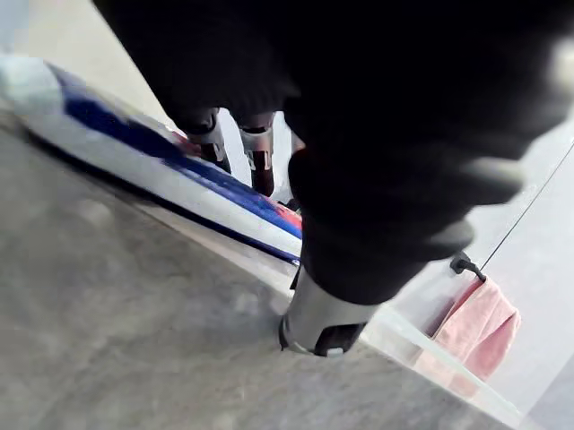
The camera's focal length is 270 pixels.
Operator: How far away from the viewer does the tube near (135, 161) sit?
[A] 6.9 inches
[B] 9.9 inches
[C] 3.4 inches
[D] 4.8 inches
Robot: C
Operator: Give the 3D distance separating the spot at (240, 21) and the spot at (384, 287).
[A] 2.8 inches
[B] 5.2 inches
Robot: A
Operator: So how far away from us is the spot at (384, 287) in this picture?
[A] 3.0 inches
[B] 1.8 inches
Robot: A
